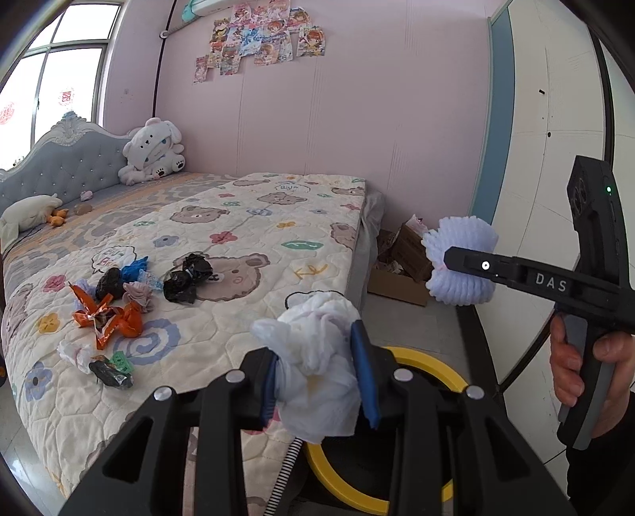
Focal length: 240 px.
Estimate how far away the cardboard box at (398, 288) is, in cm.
145.9
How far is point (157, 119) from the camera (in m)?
1.501
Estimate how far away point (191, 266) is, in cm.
44.2
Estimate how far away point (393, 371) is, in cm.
8.0
